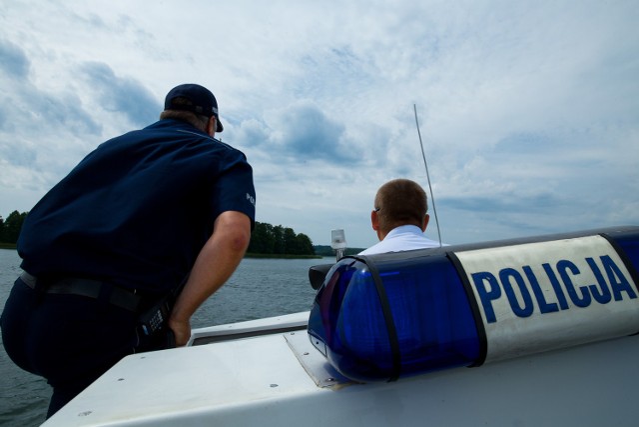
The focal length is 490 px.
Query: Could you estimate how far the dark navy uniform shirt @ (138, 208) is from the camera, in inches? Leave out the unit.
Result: 53.1
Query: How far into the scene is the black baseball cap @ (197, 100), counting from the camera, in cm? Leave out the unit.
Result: 169.8
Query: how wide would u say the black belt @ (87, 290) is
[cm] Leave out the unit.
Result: 4.5
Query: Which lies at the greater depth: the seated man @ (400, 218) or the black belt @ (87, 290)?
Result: seated man
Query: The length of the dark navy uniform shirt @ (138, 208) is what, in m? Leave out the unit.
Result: 0.696
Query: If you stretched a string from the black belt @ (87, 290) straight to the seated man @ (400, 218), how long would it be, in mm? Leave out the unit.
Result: 1206
